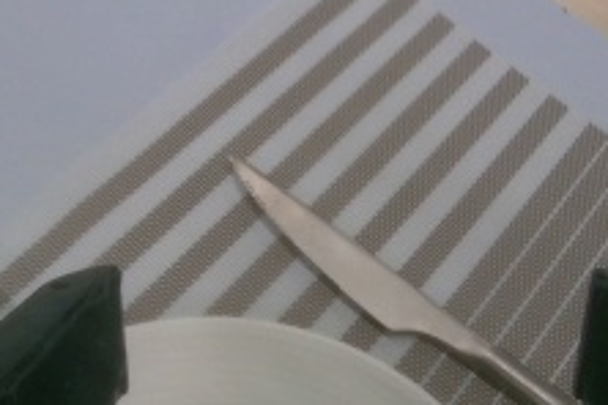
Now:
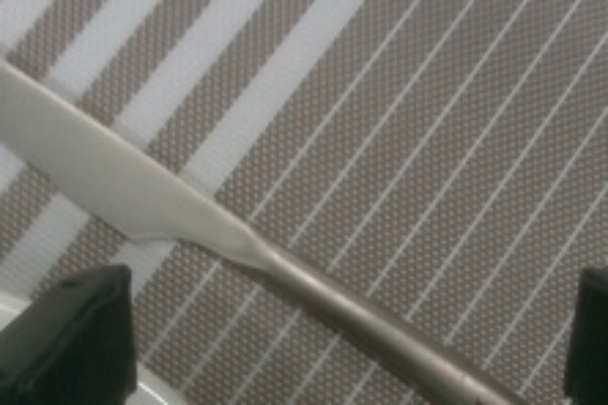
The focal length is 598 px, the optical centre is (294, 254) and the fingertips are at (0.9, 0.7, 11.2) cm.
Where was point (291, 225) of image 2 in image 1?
[493, 333]
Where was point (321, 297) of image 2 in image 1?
[516, 382]
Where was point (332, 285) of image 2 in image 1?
[524, 374]
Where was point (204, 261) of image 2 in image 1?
[435, 352]
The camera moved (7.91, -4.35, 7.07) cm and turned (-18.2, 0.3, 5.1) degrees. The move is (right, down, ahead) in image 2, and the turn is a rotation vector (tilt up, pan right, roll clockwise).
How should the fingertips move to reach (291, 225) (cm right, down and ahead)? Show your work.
In image 1: (493, 333)
Lens distortion: small
Corrected for the turn = (493, 333) rotated by (18.2, -0.3, -5.1) degrees = (490, 123)
Disparity in x = 490 − 291 = 199 px
Pixels from centre = 490 − 294 = 196 px
Depth = (focal length × move right − pixels from centre × move ahead) / disparity = (598 × 7.91 − 196 × 7.07) / 199 = (4730.18 − 1385.72) / 199 = 3344.46 / 199 = 16.8 cm
Right of the camera = (x − centre x) × depth / focal length = (291 − 294) × 16.8 / 598 = -0.1 cm
Down from the camera = (y − centre y) × depth / focal length = (225 − 254) × 16.8 / 598 = -0.8 cm
From the fingertips = (right, down, depth) − fingertips = (-0.1, -0.8, 16.8) − (0.9, 0.7, 11.2) = (-1.0, -1.5, 5.6) cm
Is that point where the fingertips would close? no
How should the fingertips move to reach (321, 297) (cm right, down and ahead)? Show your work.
In image 1: (516, 382)
Lens distortion: small
Corrected for the turn = (516, 382) rotated by (18.2, -0.3, -5.1) degrees = (512, 170)
Disparity in x = 512 − 321 = 191 px
Pixels from centre = 512 − 294 = 218 px
Depth = (focal length × move right − pixels from centre × move ahead) / disparity = (598 × 7.91 − 218 × 7.07) / 191 = (4730.18 − 1541.26) / 191 = 3188.92 / 191 = 16.7 cm
Right of the camera = (x − centre x) × depth / focal length = (321 − 294) × 16.7 / 598 = 0.8 cm
Down from the camera = (y − centre y) × depth / focal length = (297 − 254) × 16.7 / 598 = 1.2 cm
From the fingertips = (right, down, depth) − fingertips = (0.8, 1.2, 16.7) − (0.9, 0.7, 11.2) = (-0.1, 0.5, 5.5) cm
Is that point where the fingertips would close? no
